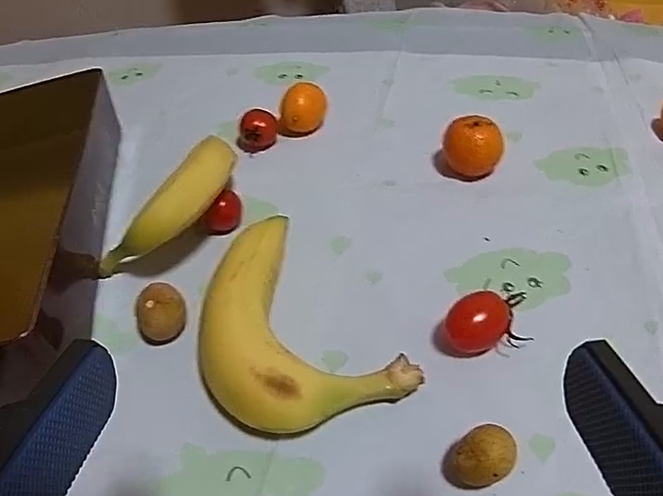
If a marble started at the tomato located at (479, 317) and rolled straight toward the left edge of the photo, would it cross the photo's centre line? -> Yes
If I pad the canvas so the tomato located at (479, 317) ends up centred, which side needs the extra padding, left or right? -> Right
